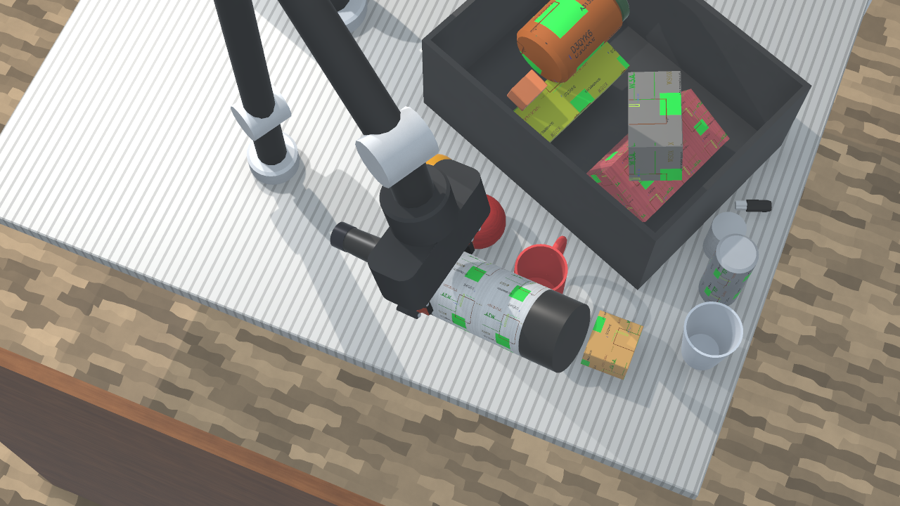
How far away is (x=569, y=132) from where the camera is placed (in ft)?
6.25

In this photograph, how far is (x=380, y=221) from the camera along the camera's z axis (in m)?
1.86

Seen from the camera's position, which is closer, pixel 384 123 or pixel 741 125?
pixel 384 123

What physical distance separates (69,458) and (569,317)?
1.07 metres

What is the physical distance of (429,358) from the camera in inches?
70.29

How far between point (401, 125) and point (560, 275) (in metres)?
0.57

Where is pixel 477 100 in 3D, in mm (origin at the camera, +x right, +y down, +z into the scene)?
(36, -197, 1770)

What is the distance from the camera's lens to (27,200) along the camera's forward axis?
73.50 inches

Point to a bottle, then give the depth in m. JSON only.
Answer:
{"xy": [497, 306], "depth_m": 1.398}

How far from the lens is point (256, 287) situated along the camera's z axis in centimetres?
182.1

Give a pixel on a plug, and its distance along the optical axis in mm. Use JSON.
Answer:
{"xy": [754, 205], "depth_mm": 1855}

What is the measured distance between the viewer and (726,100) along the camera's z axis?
6.266 ft

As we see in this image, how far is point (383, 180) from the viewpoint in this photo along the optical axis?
126.1cm

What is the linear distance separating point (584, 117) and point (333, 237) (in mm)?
536

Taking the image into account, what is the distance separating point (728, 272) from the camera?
5.568 ft

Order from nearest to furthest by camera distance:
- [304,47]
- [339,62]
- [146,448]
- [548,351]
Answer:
[339,62] → [548,351] → [146,448] → [304,47]

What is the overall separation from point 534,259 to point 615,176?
0.502 ft

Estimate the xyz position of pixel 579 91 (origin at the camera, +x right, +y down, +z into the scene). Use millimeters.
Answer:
(170, -212, 1810)

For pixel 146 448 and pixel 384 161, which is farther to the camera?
pixel 146 448
